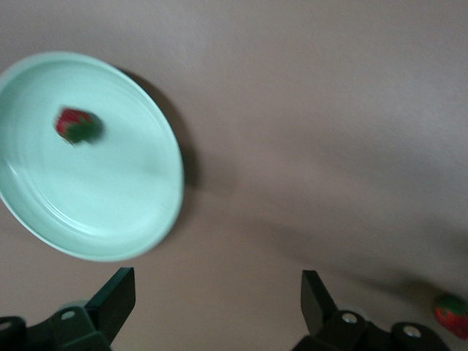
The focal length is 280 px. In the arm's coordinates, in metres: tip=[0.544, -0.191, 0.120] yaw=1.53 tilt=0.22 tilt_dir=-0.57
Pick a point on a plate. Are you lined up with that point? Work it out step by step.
Plate: pixel (110, 211)
Going straight down, the gripper lands at: (240, 206)
Offset right in the image ~ -0.136 m
Offset up in the image ~ -0.009 m
Image right, in the arm's axes = (cos(yaw), sin(yaw)) = (cos(1.53), sin(1.53)) = (0.041, 0.999)
Image up, in the arm's axes = (-sin(yaw), cos(yaw)) = (-0.999, 0.041)
Move = offset right * image right + offset up * image up = -0.136 * (0.041, 0.999) + (-0.009) * (-0.999, 0.041) = (0.003, -0.136) m
Target = tip + move = (0.544, -0.191) + (0.003, -0.136) = (0.547, -0.327) m
Length of the move = sqrt(0.003**2 + (-0.136)**2) = 0.136 m
Lined up (within 0.02 m)? 0.136 >= 0.02, so no
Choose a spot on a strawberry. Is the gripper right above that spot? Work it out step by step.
Strawberry: pixel (452, 314)
Going straight down, the gripper lands at: (240, 206)
Offset right in the image ~ 0.207 m
Offset up in the image ~ -0.101 m
Image right, in the arm's axes = (cos(yaw), sin(yaw)) = (cos(1.53), sin(1.53)) = (0.041, 0.999)
Image up, in the arm's axes = (-sin(yaw), cos(yaw)) = (-0.999, 0.041)
Move = offset right * image right + offset up * image up = 0.207 * (0.041, 0.999) + (-0.101) * (-0.999, 0.041) = (0.109, 0.203) m
Target = tip + move = (0.544, -0.191) + (0.109, 0.203) = (0.653, 0.012) m
Length of the move = sqrt(0.109**2 + 0.203**2) = 0.230 m
Lined up (within 0.02 m)? 0.230 >= 0.02, so no
